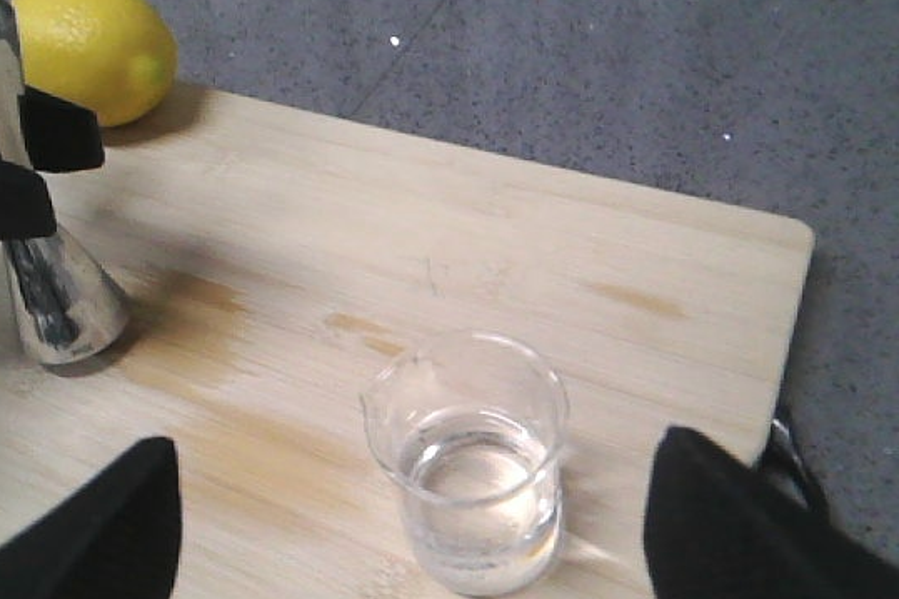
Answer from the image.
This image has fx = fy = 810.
gap between jaw tips and the lemon?
[1] 64.1 cm
[2] 29.7 cm
Answer: 2
